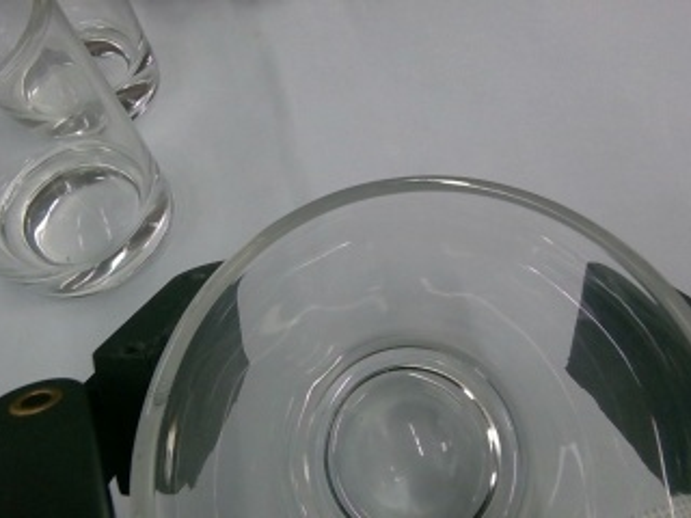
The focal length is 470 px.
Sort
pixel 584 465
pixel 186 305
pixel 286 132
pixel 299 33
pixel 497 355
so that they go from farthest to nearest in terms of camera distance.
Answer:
pixel 299 33 > pixel 286 132 > pixel 497 355 > pixel 584 465 > pixel 186 305

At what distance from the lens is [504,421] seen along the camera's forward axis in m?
0.117

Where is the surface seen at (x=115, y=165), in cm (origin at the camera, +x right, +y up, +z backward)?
(-8.9, 3.7, -18.7)

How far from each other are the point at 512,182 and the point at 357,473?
4.63 inches

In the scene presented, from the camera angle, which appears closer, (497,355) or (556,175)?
(497,355)

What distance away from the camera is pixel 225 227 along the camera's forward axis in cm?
17.9

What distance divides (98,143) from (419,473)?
0.554ft

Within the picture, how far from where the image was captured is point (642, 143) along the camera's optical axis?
17.5 centimetres

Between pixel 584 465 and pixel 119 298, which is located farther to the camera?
pixel 119 298

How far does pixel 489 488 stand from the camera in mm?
109

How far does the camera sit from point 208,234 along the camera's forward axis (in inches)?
7.03

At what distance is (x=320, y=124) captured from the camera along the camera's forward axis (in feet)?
0.646

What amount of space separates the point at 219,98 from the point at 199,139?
23 millimetres

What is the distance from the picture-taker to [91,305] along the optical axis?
17.1 centimetres

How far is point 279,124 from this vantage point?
0.653 feet

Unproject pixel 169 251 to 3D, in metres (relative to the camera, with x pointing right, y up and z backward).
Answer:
(-0.065, 0.003, -0.177)

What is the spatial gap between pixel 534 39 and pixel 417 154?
0.083m
